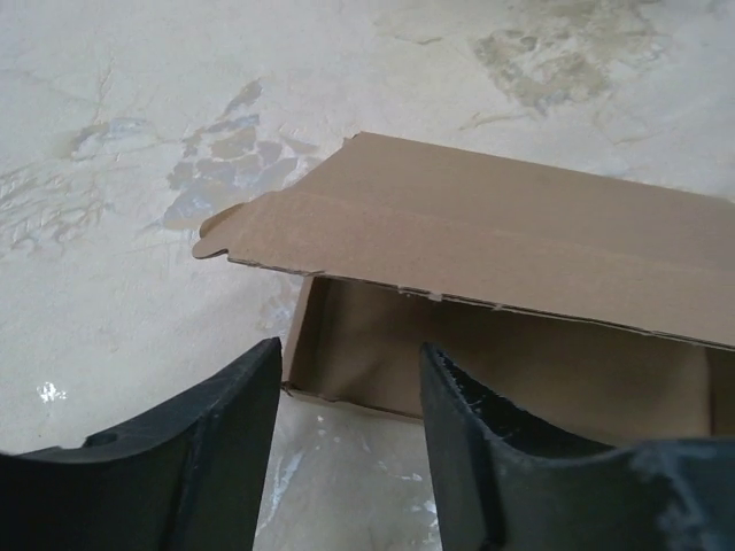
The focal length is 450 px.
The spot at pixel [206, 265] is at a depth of 9.2 in.
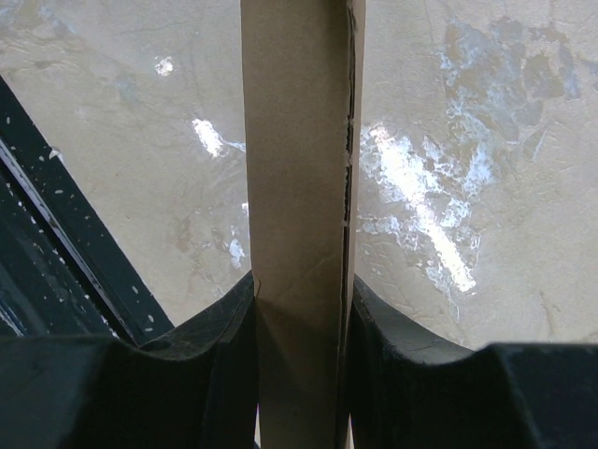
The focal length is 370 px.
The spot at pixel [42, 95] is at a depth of 9.8 in.
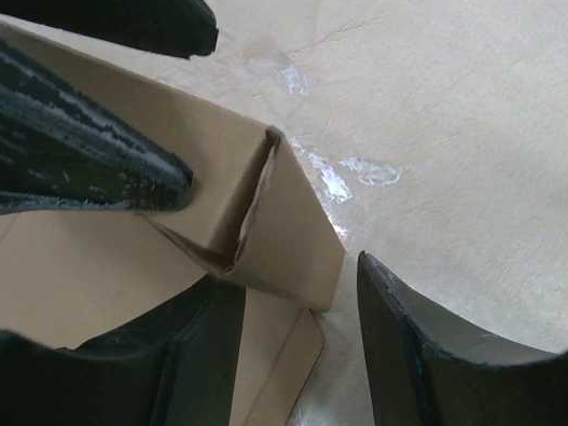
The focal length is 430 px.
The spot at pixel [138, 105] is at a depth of 3.9 in.
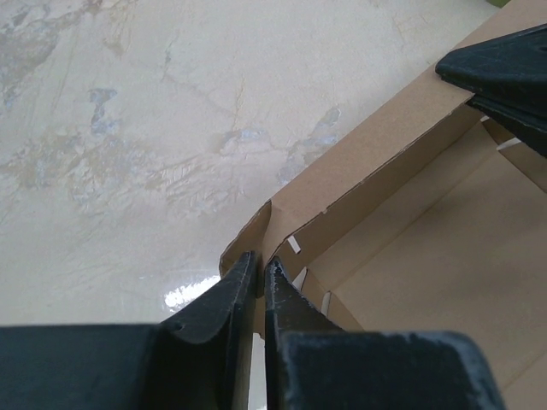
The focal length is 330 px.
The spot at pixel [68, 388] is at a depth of 1.2 in.
